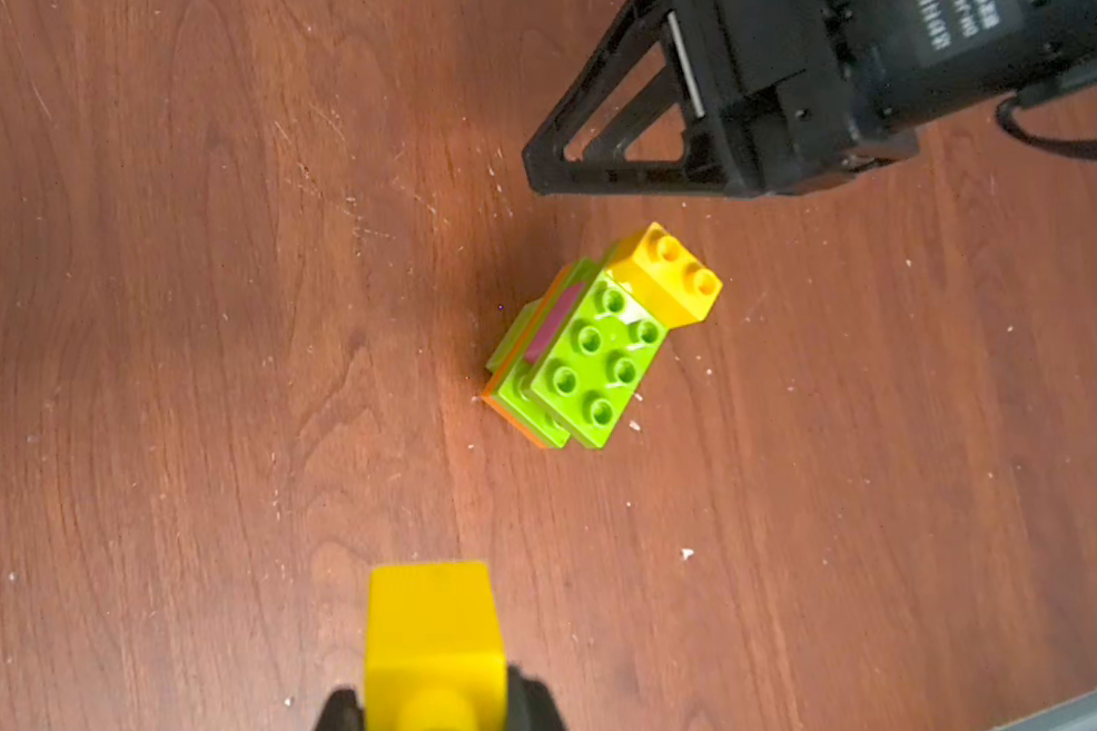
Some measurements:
The green block near (601, 354) less wide than 1.5 centimeters? True or false?
=> False.
How long is the green block near (601, 354) at its longest point (centimetres)? A rough figure will do. Digits only.
=> 5
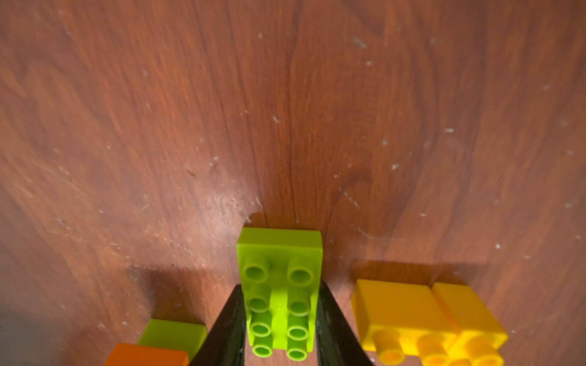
The lime green studded plastic brick near (279, 256) less wide than 1 centimeter? True or false?
=> False.
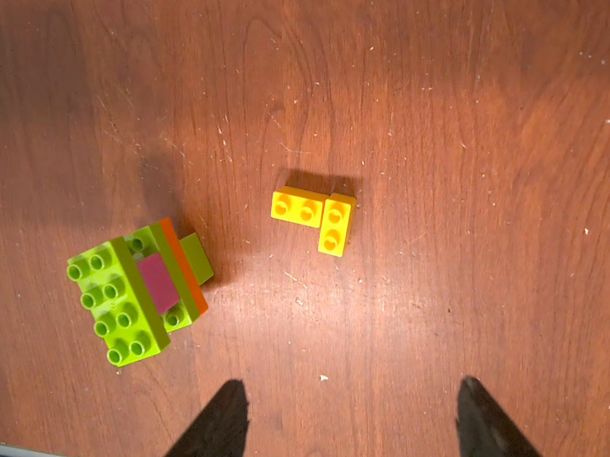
The green toy block near (103, 271) less wide than 1 centimeter? True or false?
=> False.
